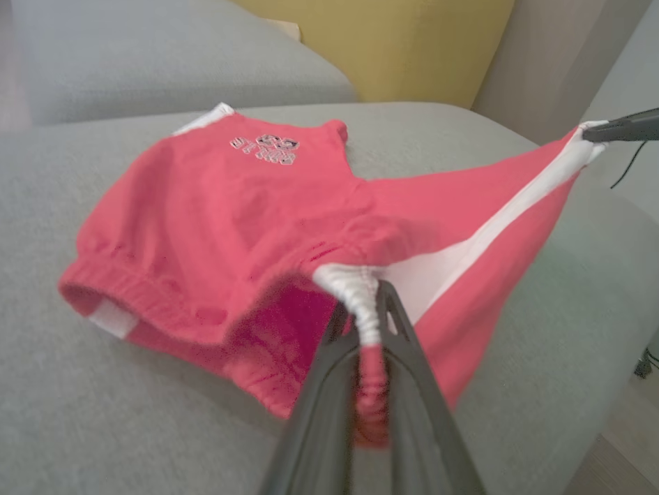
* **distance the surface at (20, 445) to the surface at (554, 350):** 31.3 centimeters
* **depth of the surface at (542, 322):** 25.2 centimeters
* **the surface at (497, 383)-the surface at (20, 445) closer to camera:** the surface at (20, 445)
